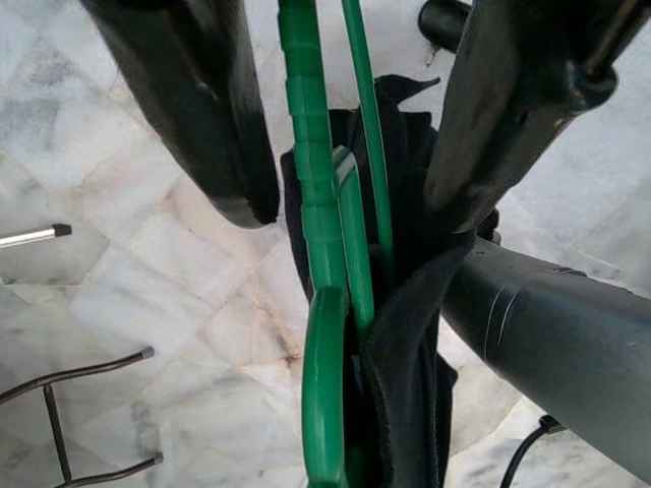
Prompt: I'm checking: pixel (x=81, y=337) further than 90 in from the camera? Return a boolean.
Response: false

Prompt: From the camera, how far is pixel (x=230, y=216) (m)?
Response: 0.089 m

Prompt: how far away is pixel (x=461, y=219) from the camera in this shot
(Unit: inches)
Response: 3.9 in

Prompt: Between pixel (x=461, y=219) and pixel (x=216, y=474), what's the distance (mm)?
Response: 1314 mm

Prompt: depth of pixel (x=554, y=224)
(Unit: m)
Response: 0.767 m

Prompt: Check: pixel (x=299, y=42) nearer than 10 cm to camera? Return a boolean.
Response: true

